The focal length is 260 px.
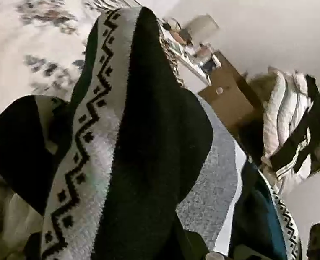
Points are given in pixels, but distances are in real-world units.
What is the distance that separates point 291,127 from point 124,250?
175.3 centimetres

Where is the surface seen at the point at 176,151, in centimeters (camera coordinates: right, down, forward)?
(0.7, 0.9, 10.5)

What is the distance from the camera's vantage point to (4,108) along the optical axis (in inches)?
15.61

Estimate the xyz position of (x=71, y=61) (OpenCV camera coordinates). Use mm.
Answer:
(-220, -177, 618)

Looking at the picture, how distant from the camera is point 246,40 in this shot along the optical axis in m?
1.757

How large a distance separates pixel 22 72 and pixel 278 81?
63.56 inches

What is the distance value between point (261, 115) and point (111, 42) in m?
1.856

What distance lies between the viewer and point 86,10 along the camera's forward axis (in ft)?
2.717

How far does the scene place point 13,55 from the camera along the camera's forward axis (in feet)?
1.537

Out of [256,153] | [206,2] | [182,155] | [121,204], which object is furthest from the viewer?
[256,153]

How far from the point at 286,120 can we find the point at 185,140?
1.681 metres

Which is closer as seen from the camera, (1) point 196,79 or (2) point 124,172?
(2) point 124,172

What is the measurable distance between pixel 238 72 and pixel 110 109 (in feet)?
6.895

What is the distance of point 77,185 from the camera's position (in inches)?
3.22

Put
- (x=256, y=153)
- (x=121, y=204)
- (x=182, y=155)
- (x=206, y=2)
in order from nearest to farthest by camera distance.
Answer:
1. (x=121, y=204)
2. (x=182, y=155)
3. (x=206, y=2)
4. (x=256, y=153)

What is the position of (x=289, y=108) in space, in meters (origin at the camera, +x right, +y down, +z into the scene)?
(0.880, -0.153, 1.580)

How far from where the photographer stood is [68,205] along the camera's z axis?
0.260ft

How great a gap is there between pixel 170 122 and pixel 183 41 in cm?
155.2

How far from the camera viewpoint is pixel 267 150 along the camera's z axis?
1.578 metres

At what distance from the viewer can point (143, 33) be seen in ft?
0.365

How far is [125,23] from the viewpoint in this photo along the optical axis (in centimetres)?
11.5

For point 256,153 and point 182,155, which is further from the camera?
point 256,153

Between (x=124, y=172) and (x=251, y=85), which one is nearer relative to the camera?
(x=124, y=172)
